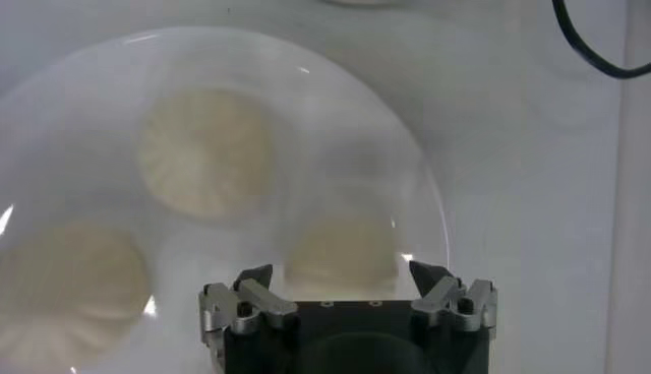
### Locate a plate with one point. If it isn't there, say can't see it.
(102, 82)

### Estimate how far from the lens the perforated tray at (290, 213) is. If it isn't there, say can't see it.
can't see it

